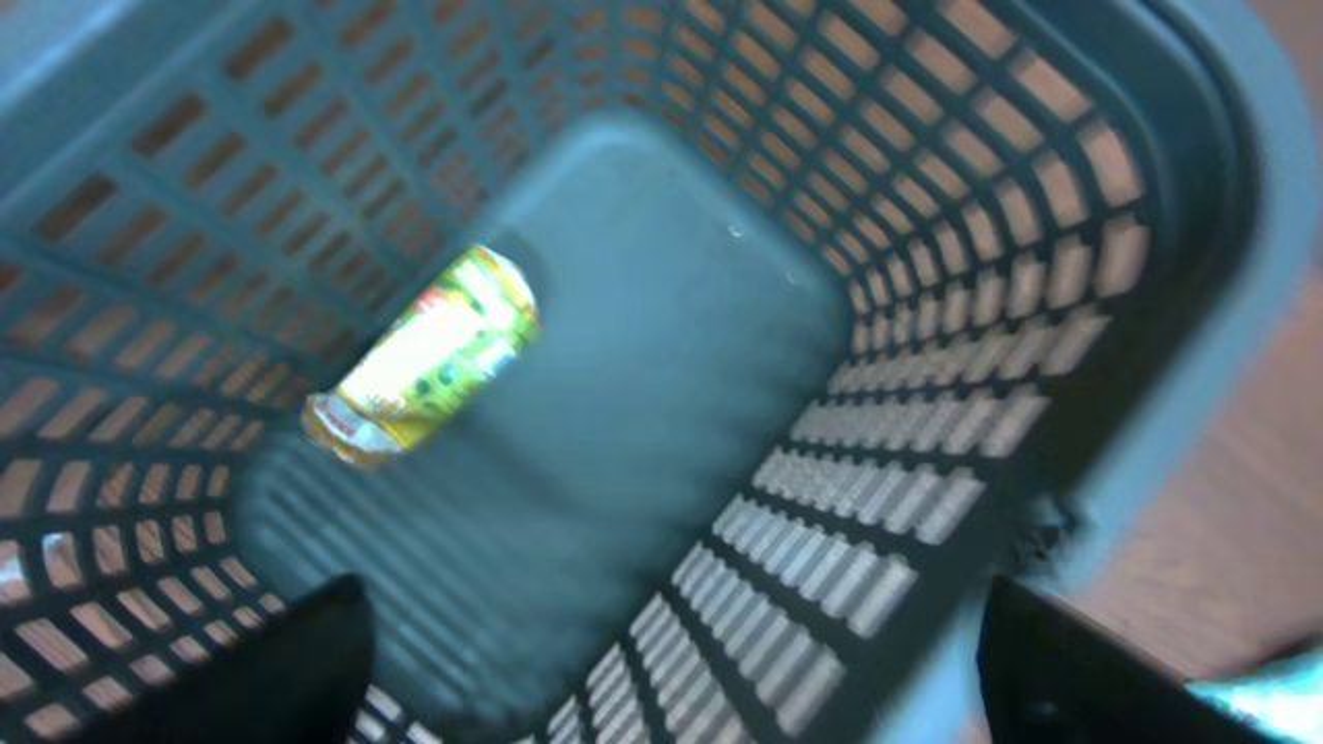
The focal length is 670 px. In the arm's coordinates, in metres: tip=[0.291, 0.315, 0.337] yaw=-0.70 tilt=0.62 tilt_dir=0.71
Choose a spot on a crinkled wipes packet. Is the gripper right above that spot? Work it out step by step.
Crinkled wipes packet: pixel (466, 327)
Going straight down, the gripper lands at: (600, 507)
Offset right in the picture ≈ -0.077 m
Offset up in the picture ≈ 0.098 m
Picture right, in the arm's axes = (cos(yaw), sin(yaw)) = (cos(-0.70), sin(-0.70)) = (0.765, -0.644)
Picture up, in the arm's axes = (-sin(yaw), cos(yaw)) = (0.644, 0.765)
Move = offset right * picture right + offset up * picture up = -0.077 * (0.765, -0.644) + 0.098 * (0.644, 0.765) = (0.004, 0.125) m
Target = tip + move = (0.291, 0.315) + (0.004, 0.125) = (0.295, 0.440) m
Length of the move = sqrt(0.004^2 + 0.125^2) = 0.125 m
Lined up (within 0.02 m)? 0.125 >= 0.02, so no
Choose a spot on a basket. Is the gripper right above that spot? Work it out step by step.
Basket: pixel (902, 228)
Going straight down, the gripper lands at: (600, 507)
Offset right in the picture ≈ 0.146 m
Offset up in the picture ≈ 0.145 m
Picture right, in the arm's axes = (cos(yaw), sin(yaw)) = (cos(-0.70), sin(-0.70)) = (0.765, -0.644)
Picture up, in the arm's axes = (-sin(yaw), cos(yaw)) = (0.644, 0.765)
Move = offset right * picture right + offset up * picture up = 0.146 * (0.765, -0.644) + 0.145 * (0.644, 0.765) = (0.205, 0.017) m
Target = tip + move = (0.291, 0.315) + (0.205, 0.017) = (0.496, 0.332) m
Length of the move = sqrt(0.205^2 + 0.017^2) = 0.206 m
Lined up (within 0.02 m)? 0.206 >= 0.02, so no
